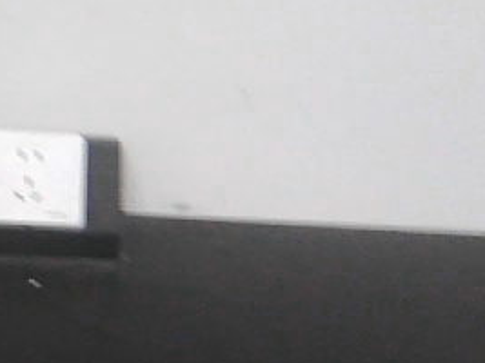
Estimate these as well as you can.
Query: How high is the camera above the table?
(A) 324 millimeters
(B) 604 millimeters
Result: A
